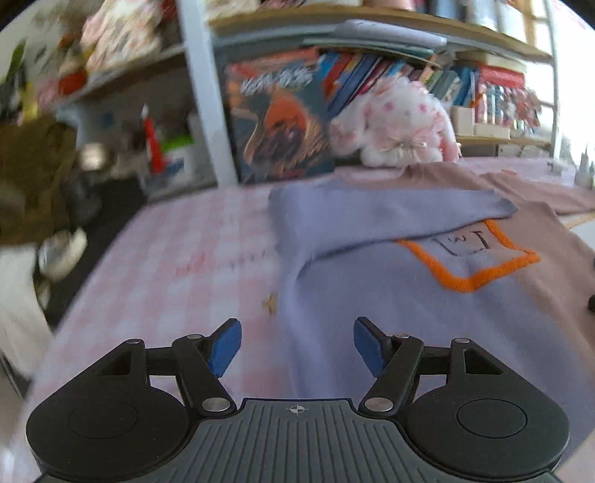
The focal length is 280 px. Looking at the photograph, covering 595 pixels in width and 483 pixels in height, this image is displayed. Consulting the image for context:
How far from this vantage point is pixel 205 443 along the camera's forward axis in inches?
1.78

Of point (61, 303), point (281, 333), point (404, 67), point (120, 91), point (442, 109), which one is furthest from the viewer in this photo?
point (120, 91)

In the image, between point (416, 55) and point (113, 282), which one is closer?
point (113, 282)

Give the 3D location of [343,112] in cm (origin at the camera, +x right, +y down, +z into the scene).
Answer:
(8.4, -26.7, 46.4)

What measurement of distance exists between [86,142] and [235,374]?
760 millimetres

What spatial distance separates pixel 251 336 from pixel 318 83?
0.40m

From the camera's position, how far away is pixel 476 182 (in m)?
0.36

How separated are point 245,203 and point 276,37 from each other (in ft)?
1.33

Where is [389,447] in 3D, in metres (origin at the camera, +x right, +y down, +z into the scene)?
(0.018, 0.039, 0.044)

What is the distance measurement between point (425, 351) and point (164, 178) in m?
0.59

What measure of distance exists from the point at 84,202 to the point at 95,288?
0.574ft

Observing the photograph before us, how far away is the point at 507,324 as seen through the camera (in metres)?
0.16

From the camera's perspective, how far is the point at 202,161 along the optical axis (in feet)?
1.75

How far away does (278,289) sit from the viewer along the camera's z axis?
0.24 meters

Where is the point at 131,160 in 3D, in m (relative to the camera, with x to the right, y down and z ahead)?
(-0.401, -0.231, 0.553)

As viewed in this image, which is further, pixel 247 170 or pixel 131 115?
pixel 131 115

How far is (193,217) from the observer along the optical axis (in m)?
0.41

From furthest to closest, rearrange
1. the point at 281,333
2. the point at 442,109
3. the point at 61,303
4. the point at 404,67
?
the point at 404,67 → the point at 442,109 → the point at 61,303 → the point at 281,333

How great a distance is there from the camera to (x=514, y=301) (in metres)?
0.17

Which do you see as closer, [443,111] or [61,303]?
[61,303]

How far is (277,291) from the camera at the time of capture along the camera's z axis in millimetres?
242

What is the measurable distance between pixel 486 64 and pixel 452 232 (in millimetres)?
601

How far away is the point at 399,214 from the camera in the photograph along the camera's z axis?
30.1cm
